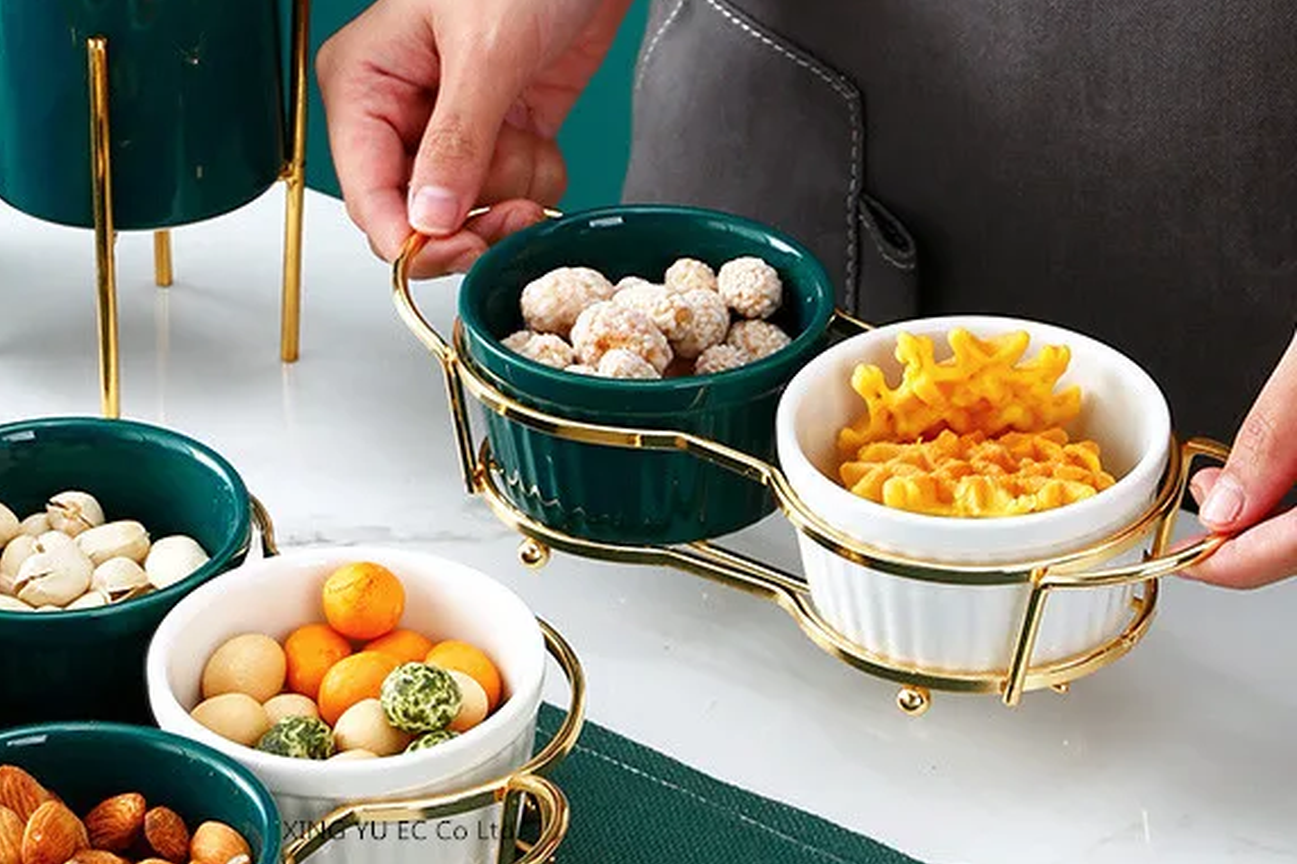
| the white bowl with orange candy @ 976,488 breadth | 8.7 cm |
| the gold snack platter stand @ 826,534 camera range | 90.7 cm |
